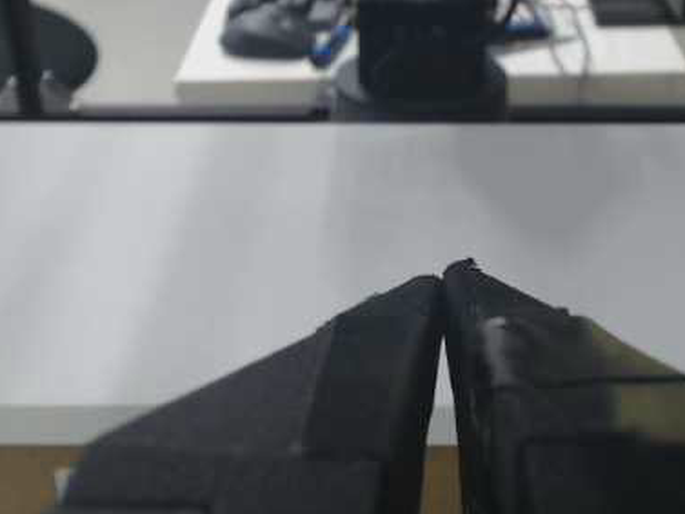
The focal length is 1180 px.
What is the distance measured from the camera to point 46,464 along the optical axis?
0.403 metres

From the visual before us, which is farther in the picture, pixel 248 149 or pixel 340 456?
pixel 248 149

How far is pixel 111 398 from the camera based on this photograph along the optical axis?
14.98 inches

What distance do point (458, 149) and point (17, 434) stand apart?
0.249 meters

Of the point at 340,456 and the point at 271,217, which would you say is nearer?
the point at 340,456

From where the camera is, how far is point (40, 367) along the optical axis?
1.302 ft

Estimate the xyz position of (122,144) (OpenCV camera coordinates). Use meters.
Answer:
(-0.103, -0.053, 0.564)

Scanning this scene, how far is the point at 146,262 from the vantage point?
45.7 cm

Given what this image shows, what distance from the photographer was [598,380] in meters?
0.106

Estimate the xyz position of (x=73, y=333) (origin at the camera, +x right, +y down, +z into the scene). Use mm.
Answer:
(-93, 26, 415)

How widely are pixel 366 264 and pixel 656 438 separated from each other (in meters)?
0.358

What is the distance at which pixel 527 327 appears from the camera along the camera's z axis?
0.403ft

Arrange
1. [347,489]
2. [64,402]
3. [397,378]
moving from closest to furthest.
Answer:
1. [347,489]
2. [397,378]
3. [64,402]

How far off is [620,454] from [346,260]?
1.194ft

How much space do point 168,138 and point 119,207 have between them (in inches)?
2.98

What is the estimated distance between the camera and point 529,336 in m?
0.120

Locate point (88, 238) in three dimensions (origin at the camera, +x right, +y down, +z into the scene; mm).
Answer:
(-101, -7, 478)

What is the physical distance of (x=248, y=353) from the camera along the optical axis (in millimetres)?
399

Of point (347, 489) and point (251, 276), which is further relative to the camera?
point (251, 276)

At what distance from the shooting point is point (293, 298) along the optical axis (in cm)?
42.8

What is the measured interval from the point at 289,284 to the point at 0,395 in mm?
110

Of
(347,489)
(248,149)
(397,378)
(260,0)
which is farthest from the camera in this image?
(260,0)

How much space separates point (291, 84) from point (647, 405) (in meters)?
0.985
